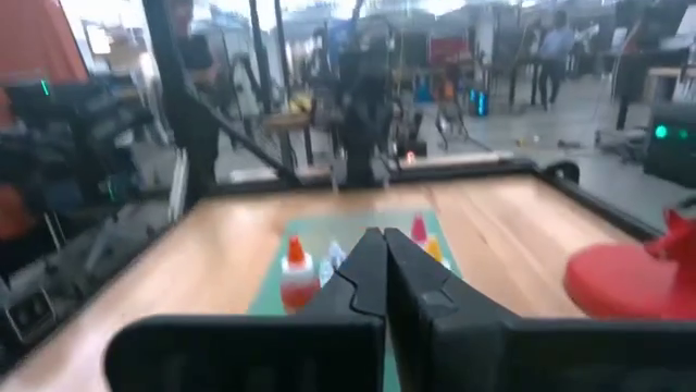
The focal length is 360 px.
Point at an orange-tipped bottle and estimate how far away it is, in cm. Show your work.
Pixel: (298, 279)
Edge pixels: (282, 274), (315, 274)
Size in the image = 315 - 282 = 33 px
Physical size: about 2.8 cm
Depth = focal length * physical size / size in the image = 360 * 2.8 / 33 = 30.5 cm
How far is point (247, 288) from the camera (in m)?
0.44
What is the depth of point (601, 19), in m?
4.20
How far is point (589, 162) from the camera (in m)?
3.74
